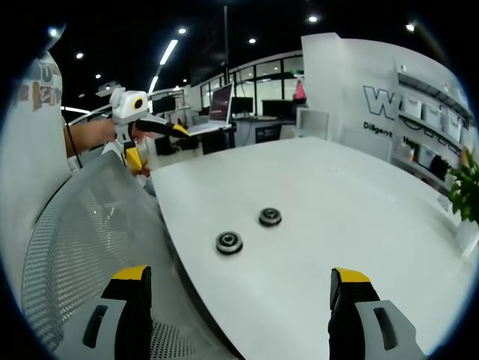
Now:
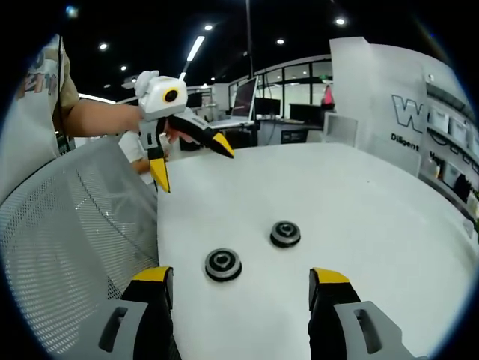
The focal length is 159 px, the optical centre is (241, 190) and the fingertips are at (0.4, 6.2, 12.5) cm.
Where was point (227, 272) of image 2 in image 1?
[233, 247]
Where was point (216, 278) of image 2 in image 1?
[225, 252]
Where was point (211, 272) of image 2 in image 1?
[221, 248]
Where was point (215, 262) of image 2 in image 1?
[224, 241]
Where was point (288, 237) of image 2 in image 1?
[272, 218]
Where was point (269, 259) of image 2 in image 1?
[261, 236]
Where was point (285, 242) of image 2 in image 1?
[270, 222]
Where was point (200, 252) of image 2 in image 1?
[207, 237]
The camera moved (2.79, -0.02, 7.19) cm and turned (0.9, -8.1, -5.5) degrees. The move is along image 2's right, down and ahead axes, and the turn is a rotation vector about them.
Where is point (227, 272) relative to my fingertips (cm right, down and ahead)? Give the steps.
In image 1: (233, 247)
Lens distortion: small
Without the rotation = (233, 247) rotated by (-0.9, 8.1, 5.5) degrees = (250, 250)
Parallax in x = 250 - 227 = 23 px
Pixels from centre = 250 - 241 = 9 px
Depth = (focal length * move right - pixels from centre * move ahead) / parallax = (159 * 2.79 - 9 * 7.19) / 23 = (443.61 - 64.71) / 23 = 378.9 / 23 = 16.5 cm
Right of the camera ~ -1.6 cm
Down from the camera ~ 9.4 cm
Offset = (right, down, depth) - fingertips = (-1.6, 9.4, 16.5) - (0.4, 6.2, 12.5) = (-2.0, 3.2, 4.0) cm
If I closed now, would that point be between the fingertips? no
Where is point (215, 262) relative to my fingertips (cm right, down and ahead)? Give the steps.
In image 1: (224, 241)
Lens distortion: small
Without the rotation = (224, 241) rotated by (-0.9, 8.1, 5.5) degrees = (242, 243)
Parallax in x = 242 - 215 = 27 px
Pixels from centre = 242 - 241 = 1 px
Depth = (focal length * move right - pixels from centre * move ahead) / parallax = (159 * 2.79 - 1 * 7.19) / 27 = (443.61 - 7.19) / 27 = 436.42 / 27 = 16.2 cm
Right of the camera ~ -2.8 cm
Down from the camera ~ 8.0 cm
Offset = (right, down, depth) - fingertips = (-2.8, 8.0, 16.2) - (0.4, 6.2, 12.5) = (-3.2, 1.8, 3.7) cm
If I closed now, would that point be between the fingertips? no
